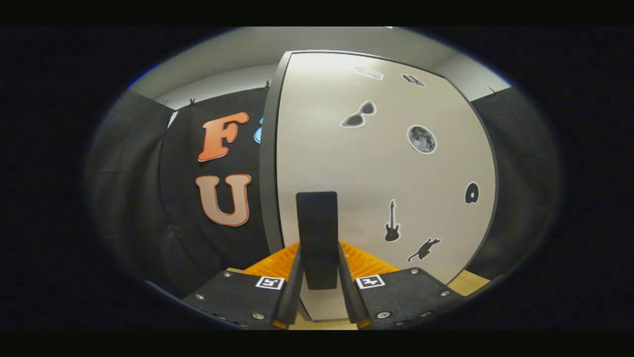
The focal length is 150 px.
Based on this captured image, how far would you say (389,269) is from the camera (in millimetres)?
82

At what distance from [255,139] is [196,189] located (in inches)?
16.57

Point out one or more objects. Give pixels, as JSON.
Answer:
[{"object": "black vertical handle", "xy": [317, 233]}]

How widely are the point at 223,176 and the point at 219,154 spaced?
127mm

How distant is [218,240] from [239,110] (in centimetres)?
79.4

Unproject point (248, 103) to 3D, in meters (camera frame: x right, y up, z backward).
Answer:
(-0.371, 0.531, -0.596)

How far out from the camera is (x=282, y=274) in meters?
0.09

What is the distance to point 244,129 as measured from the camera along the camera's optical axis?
24.01 inches

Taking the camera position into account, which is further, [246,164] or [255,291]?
[246,164]

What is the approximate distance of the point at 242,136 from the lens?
0.61 m

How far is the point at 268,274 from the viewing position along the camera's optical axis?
0.09 meters

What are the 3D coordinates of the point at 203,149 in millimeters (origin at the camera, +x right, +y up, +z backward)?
(-575, 235, -552)

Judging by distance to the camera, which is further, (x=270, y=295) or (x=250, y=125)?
(x=250, y=125)

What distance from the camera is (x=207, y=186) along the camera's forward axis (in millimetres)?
577

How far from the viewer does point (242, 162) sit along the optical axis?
0.62 meters

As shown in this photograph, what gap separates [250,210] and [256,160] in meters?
0.27

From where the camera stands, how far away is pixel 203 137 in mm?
536
